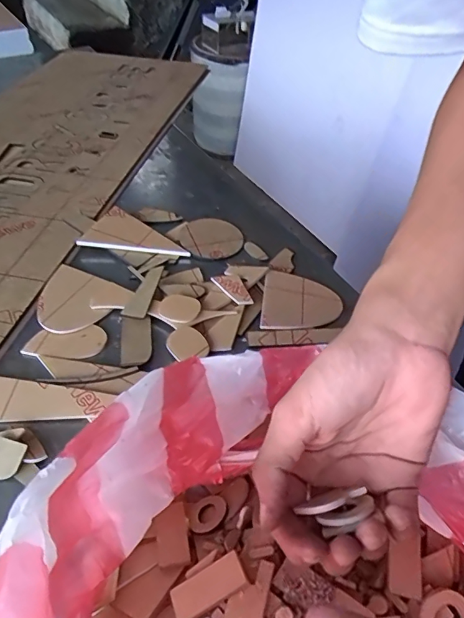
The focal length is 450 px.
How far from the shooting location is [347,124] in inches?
74.83

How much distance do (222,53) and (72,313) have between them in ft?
6.051

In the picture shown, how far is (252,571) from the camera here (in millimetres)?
250

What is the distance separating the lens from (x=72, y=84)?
792 millimetres

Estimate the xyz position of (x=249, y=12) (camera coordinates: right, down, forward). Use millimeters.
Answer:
(79, -1370, 2074)

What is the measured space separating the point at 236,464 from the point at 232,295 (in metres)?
0.184

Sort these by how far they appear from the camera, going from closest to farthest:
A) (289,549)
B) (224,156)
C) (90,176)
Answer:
(289,549), (90,176), (224,156)

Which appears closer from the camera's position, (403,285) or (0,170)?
(403,285)

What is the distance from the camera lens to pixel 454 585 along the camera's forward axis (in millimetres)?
252

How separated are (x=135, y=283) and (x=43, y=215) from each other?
0.161 meters

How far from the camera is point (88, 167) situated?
60.1cm

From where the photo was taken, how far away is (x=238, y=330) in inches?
16.21

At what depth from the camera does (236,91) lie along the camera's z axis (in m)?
2.061

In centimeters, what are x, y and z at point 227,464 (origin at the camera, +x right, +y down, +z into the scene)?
(-0.3, 9.9, 28.7)

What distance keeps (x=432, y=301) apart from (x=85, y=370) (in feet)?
0.883

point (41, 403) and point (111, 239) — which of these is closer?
point (41, 403)

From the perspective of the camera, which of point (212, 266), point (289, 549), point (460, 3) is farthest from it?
point (212, 266)

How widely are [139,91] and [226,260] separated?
481 millimetres

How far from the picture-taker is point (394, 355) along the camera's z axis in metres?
0.224

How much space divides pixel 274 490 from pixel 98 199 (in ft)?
1.445

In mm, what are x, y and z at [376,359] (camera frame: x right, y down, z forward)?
(72, 25, 222)

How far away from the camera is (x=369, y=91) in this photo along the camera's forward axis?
1831mm

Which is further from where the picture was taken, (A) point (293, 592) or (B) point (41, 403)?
(B) point (41, 403)
